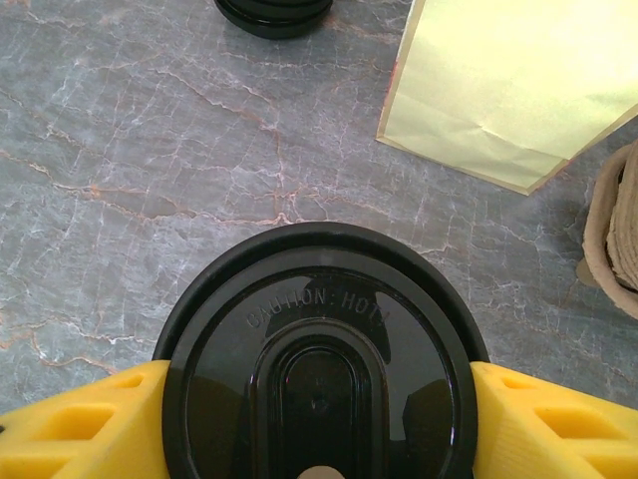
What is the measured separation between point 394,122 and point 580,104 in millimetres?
98

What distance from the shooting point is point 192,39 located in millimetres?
290

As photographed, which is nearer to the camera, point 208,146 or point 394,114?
point 394,114

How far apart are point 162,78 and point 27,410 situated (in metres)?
0.263

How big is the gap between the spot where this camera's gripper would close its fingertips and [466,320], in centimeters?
3.8

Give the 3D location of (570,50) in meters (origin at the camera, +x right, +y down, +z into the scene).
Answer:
(0.100, -0.075, 0.156)

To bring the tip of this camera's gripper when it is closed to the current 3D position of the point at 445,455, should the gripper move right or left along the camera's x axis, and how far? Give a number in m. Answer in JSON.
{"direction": "right", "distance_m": 0.025}

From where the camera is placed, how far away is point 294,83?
11.01 inches

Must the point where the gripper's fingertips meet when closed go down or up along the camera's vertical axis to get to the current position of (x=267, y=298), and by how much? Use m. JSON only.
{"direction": "up", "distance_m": 0.021}

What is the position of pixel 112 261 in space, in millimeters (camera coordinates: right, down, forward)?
(-130, 16, 239)

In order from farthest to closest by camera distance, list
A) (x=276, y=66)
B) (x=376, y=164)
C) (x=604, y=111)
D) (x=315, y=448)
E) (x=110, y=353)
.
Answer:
(x=276, y=66)
(x=376, y=164)
(x=110, y=353)
(x=604, y=111)
(x=315, y=448)

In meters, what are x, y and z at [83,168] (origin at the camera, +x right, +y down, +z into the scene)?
(-0.160, -0.045, 0.257)

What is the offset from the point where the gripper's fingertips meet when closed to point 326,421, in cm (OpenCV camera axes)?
(0.0, 0.4, -1.2)

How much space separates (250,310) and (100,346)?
0.184 meters

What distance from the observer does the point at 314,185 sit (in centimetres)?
25.6

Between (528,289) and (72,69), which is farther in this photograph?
(72,69)

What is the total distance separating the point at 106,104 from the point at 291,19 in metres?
0.142

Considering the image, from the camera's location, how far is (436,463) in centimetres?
8.1

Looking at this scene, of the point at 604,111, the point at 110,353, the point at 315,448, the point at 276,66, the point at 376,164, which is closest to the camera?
the point at 315,448

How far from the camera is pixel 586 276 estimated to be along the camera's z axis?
9.21 inches

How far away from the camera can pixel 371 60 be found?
0.941ft

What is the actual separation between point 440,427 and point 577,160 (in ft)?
0.836

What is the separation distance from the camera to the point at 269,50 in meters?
0.288

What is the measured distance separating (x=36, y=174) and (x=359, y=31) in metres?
0.249

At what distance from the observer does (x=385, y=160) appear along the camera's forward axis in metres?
0.263

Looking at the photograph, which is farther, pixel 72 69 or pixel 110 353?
pixel 72 69

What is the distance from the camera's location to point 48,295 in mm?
232
